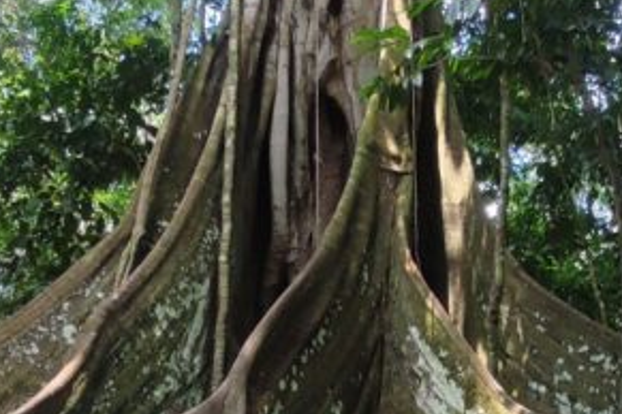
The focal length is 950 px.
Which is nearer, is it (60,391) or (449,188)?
(60,391)

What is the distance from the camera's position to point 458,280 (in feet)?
15.8

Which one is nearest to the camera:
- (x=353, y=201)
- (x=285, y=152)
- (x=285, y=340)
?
(x=285, y=340)

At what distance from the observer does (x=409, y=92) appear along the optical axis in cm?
495

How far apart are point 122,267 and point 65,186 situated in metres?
2.81

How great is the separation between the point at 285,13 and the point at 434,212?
5.33 feet

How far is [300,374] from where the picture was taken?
12.7 ft

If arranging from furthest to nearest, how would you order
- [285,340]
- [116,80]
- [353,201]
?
[116,80]
[353,201]
[285,340]

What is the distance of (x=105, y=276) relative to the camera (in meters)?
5.22

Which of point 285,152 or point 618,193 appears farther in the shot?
point 285,152

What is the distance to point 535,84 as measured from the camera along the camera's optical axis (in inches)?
192

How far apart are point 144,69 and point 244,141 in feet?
8.32

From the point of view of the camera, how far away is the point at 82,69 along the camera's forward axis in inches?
304

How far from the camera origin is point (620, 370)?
4253 millimetres

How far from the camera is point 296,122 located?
557cm

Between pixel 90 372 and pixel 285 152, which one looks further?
pixel 285 152

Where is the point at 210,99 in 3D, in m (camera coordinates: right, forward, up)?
(-0.61, 5.94, 0.66)

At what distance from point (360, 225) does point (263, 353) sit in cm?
103

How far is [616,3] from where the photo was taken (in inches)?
165

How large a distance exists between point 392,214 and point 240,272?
0.86 meters

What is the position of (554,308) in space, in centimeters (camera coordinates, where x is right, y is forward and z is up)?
(135, 516, -56)

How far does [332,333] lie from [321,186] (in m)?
1.46

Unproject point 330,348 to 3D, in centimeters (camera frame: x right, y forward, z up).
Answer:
(9, 405, -61)
